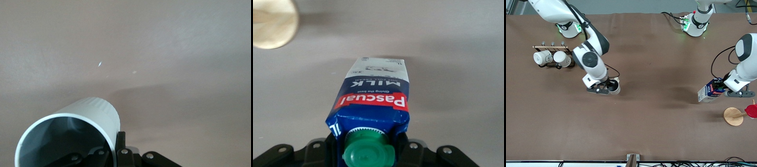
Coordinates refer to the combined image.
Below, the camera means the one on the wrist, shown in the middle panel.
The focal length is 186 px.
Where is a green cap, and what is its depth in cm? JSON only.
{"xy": [367, 153], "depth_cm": 12.2}
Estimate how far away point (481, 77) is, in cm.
39.6
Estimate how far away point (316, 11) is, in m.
0.370
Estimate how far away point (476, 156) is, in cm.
42.7
